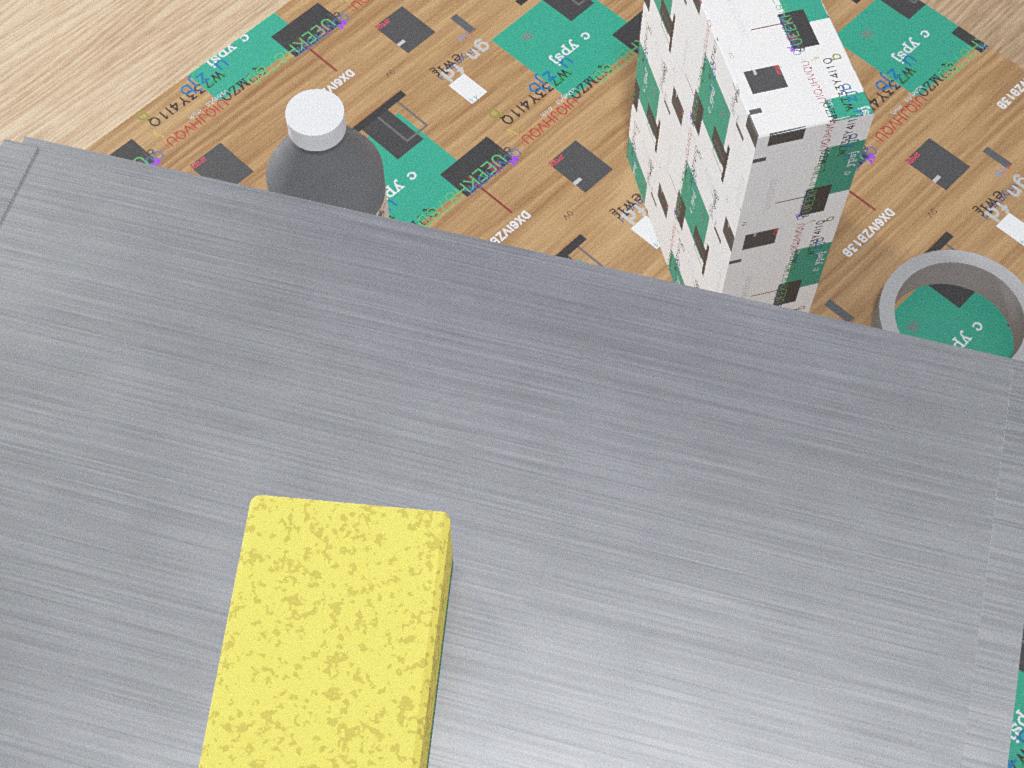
Operator: farther from camera: the spot at (869, 767) than the box at (745, 142)?
Robot: No
Operator: I'd like the distance from the camera to the spot at (756, 33).
Robot: 75.8 centimetres
Operator: is the spot at (466, 483) behind the spot at (417, 81) depth-wise
Robot: No
